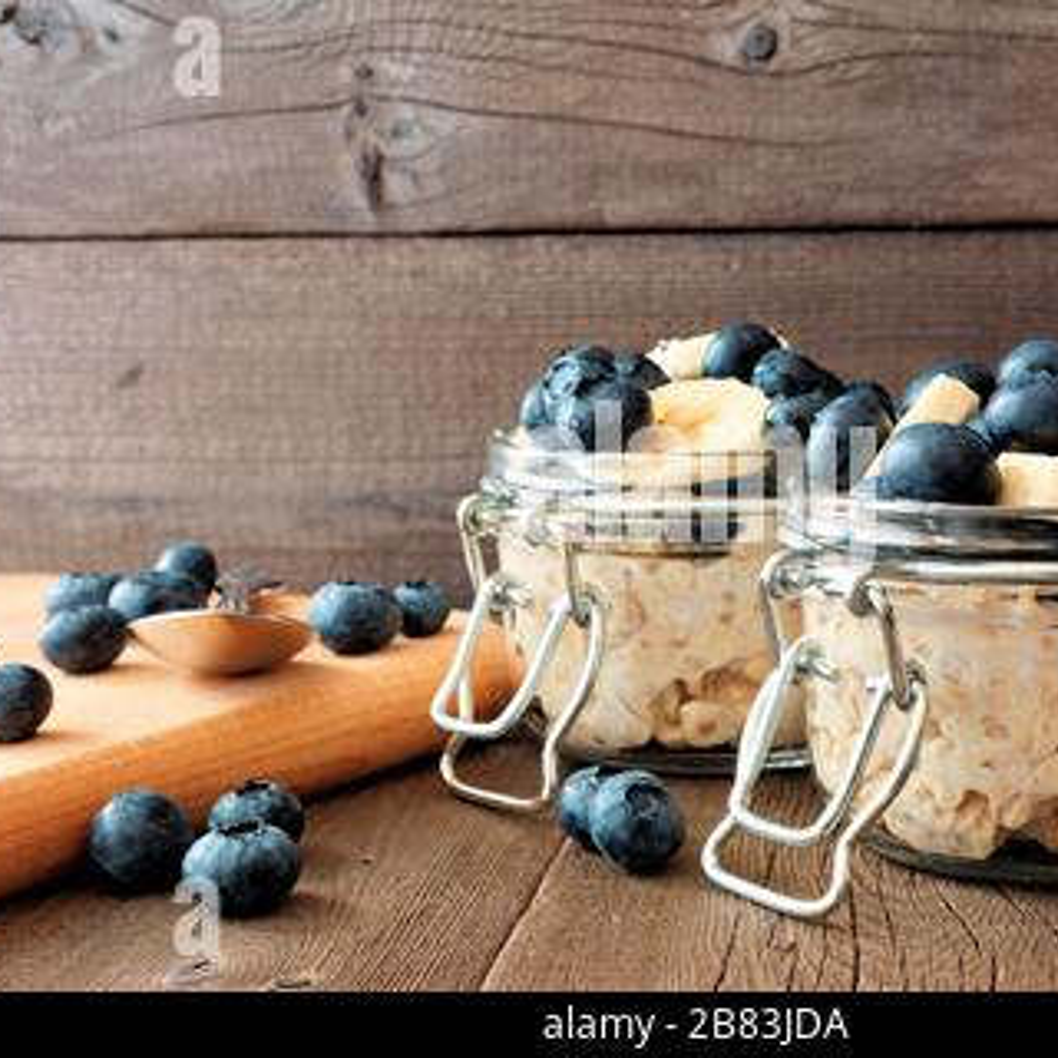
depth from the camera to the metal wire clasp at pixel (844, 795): 43 centimetres
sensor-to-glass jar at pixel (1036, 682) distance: 42 centimetres
